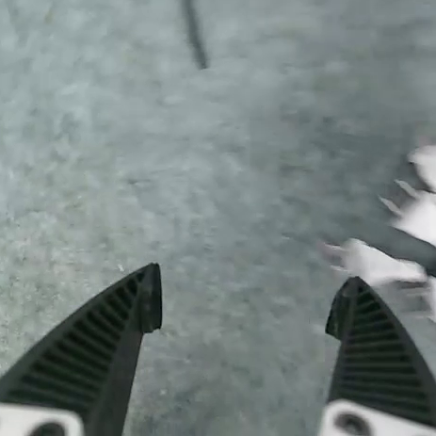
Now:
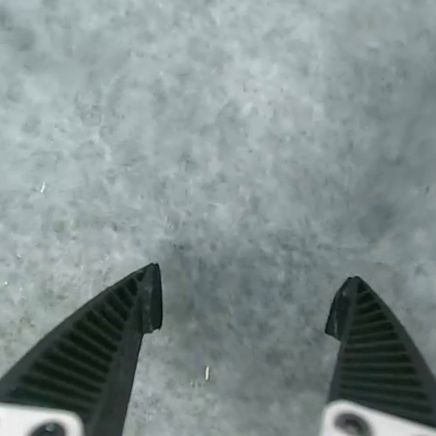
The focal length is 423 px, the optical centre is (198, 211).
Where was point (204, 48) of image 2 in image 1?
[43, 91]
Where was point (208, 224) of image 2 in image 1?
[90, 189]
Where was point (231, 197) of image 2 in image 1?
[96, 168]
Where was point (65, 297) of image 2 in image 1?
[30, 259]
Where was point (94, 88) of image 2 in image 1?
out of view
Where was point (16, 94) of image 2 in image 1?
out of view
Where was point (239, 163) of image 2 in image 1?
[92, 147]
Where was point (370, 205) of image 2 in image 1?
[179, 139]
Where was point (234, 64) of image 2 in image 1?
[63, 92]
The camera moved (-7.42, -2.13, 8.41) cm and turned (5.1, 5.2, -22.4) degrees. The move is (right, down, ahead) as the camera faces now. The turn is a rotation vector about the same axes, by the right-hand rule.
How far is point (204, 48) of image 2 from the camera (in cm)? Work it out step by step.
In image 1: (43, 91)
Lens distortion: small
With the camera's turn undone = (43, 91) rotated by (-5.1, -5.2, 22.4) degrees = (55, 70)
Disparity in x = 55 - 204 = -149 px
Pixels from centre = 55 - 198 = -143 px
Depth = (focal length * move right - pixels from centre * move ahead) / disparity = (423 * (-7.42) - (-143) * 8.41) / (-149) = (-3138.66 - (-1202.63)) / (-149) = -1936.03 / (-149) = 13.0 cm
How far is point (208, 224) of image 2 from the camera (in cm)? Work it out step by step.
In image 1: (90, 189)
Lens distortion: small
With the camera's turn undone = (90, 189) rotated by (-5.1, -5.2, 22.4) degrees = (59, 178)
Disparity in x = 59 - 208 = -149 px
Pixels from centre = 59 - 198 = -139 px
Depth = (focal length * move right - pixels from centre * move ahead) / disparity = (423 * (-7.42) - (-139) * 8.41) / (-149) = (-3138.66 - (-1168.99)) / (-149) = -1969.67 / (-149) = 13.2 cm
